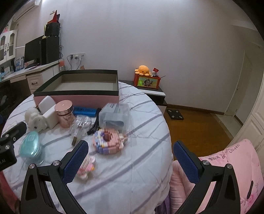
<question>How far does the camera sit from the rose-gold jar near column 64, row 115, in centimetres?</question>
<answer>18.5</answer>
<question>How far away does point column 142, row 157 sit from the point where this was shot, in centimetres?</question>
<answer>17.0</answer>
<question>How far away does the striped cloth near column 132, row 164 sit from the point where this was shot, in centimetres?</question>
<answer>15.6</answer>
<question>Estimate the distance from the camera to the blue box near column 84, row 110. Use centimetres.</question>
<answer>24.4</answer>
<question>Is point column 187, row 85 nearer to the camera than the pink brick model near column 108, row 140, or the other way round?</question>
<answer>pink brick model near column 108, row 140</answer>
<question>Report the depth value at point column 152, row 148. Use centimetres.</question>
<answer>18.9</answer>
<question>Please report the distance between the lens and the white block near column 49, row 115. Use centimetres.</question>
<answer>17.8</answer>
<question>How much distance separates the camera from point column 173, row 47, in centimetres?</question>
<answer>114.8</answer>
